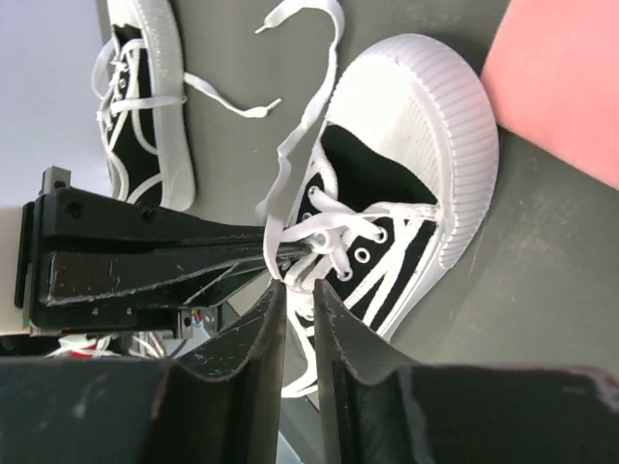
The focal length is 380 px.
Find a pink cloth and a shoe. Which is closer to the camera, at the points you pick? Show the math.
Pink cloth: pixel (551, 70), depth ≈ 14.1 cm
Shoe: pixel (392, 203), depth ≈ 18.2 cm
Comparison: 14.1 < 18.2
Answer: pink cloth
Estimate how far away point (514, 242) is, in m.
0.188
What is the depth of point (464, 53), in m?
0.175
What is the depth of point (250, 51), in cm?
29.2
